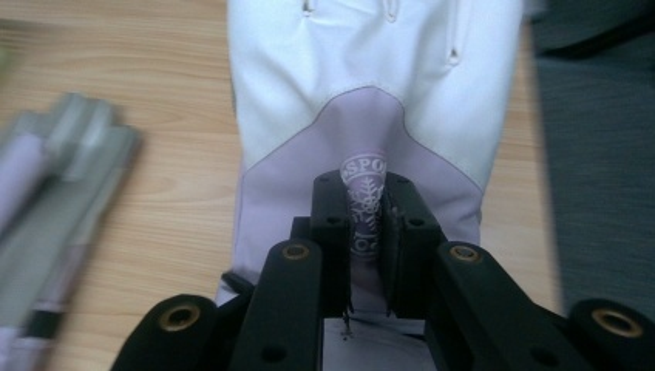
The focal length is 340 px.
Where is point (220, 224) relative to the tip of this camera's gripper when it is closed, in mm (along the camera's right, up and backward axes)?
(-87, -22, -132)

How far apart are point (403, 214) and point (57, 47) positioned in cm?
43.5

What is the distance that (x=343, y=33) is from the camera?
94 millimetres

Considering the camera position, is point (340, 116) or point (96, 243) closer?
point (340, 116)

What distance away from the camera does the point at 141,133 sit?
289mm

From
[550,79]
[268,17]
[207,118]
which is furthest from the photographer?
[550,79]

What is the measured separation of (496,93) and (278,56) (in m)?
0.07

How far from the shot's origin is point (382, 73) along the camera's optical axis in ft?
0.29

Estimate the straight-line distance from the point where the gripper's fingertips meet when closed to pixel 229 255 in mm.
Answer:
149

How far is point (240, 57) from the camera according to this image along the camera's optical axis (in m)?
0.12

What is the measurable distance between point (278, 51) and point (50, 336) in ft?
0.75

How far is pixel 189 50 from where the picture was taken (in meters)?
0.34

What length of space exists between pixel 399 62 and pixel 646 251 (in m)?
1.08

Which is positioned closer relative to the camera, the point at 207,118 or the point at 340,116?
the point at 340,116

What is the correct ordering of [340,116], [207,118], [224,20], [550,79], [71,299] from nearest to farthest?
[340,116] → [71,299] → [207,118] → [224,20] → [550,79]

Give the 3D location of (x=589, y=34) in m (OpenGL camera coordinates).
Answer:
(0.903, 0.517, -1.147)

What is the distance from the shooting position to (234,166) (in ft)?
0.88

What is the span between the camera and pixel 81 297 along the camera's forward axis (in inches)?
8.95

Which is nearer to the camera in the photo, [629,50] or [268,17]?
[268,17]

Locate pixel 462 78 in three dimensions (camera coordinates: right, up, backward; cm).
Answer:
(4.1, 3.2, -10.1)

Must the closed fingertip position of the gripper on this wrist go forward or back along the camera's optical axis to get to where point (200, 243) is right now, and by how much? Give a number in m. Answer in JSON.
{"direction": "forward", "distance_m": 0.127}

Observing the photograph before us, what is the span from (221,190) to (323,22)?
186mm

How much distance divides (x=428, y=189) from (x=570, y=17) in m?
1.50

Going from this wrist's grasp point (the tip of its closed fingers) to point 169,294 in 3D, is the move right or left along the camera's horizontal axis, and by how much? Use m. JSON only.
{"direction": "left", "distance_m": 0.115}

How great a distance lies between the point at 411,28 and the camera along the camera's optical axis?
0.307ft

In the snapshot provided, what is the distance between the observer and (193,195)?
0.26m

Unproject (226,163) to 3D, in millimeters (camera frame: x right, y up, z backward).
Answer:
(-81, 18, -269)
